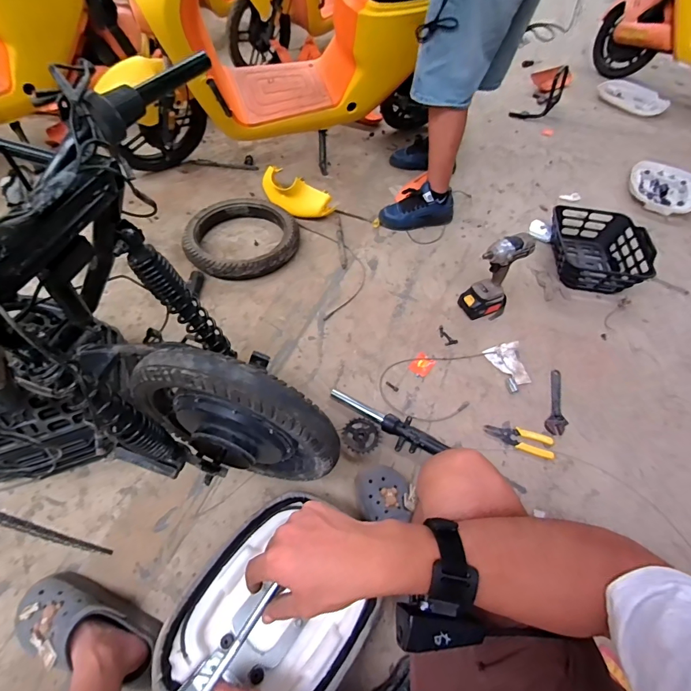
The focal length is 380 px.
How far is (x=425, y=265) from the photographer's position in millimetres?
1262

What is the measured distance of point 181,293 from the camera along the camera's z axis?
23.34 inches

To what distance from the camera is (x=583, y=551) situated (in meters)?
0.32

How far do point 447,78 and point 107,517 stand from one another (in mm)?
1373

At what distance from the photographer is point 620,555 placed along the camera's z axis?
0.32 meters

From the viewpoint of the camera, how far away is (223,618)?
62.6 centimetres

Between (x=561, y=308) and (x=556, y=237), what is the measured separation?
24.8 centimetres

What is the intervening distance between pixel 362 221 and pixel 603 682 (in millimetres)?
1309

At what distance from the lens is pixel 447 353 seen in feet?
3.48

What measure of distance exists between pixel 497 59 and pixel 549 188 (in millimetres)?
657

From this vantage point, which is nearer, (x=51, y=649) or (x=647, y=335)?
(x=51, y=649)

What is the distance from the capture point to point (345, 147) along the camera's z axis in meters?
1.67

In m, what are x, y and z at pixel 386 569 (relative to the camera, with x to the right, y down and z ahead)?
(0.032, 0.178, 0.301)

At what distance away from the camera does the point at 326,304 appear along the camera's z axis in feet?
3.73

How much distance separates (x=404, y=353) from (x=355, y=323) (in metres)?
0.17

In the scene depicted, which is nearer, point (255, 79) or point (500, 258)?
point (500, 258)

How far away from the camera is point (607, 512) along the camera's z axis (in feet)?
2.75

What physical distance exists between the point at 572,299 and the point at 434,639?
1.19 meters

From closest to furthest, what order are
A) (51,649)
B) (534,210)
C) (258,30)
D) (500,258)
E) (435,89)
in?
(51,649), (500,258), (435,89), (534,210), (258,30)

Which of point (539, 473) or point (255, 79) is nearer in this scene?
point (539, 473)

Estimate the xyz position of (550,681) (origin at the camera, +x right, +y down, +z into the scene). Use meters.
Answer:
(0.176, 0.289, 0.327)

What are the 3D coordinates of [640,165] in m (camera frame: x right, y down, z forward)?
(1.337, -0.814, 1.724)

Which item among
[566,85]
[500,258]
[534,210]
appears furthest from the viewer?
[566,85]
